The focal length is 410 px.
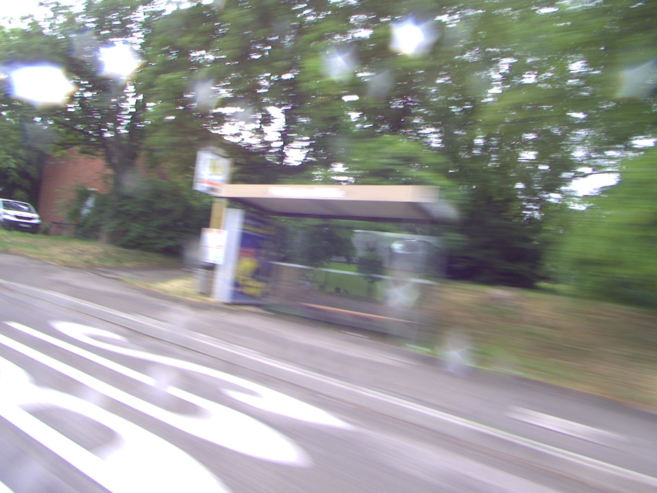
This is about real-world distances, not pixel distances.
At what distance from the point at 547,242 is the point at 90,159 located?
77.1ft

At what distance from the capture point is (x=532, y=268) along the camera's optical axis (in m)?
18.7

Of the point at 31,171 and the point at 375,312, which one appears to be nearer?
the point at 375,312

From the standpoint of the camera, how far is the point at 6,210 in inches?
890

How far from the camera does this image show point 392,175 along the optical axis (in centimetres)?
915

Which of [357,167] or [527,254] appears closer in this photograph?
[357,167]

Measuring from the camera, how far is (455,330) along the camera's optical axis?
7.98 meters

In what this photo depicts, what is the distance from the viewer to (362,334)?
794 centimetres

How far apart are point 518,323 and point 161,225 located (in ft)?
46.7

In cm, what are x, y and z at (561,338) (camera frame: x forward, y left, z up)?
(734, -421, -160)

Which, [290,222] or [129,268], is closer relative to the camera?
[290,222]

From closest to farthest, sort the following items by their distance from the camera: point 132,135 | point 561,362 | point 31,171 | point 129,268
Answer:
point 561,362 → point 129,268 → point 132,135 → point 31,171

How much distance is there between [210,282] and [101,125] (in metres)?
9.90

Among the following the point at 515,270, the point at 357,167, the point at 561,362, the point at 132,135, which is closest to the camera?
the point at 561,362

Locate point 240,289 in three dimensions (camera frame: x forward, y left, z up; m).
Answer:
(8.58, 1.87, -0.88)

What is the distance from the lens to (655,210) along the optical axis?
5.18 metres

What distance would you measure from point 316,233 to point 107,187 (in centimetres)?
1612

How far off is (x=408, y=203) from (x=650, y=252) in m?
3.20

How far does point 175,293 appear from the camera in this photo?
33.7 ft

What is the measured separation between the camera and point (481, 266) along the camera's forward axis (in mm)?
16288

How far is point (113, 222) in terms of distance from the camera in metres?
17.4

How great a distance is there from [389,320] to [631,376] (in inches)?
148

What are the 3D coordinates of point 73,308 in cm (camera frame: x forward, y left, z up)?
(711, 452, -105)
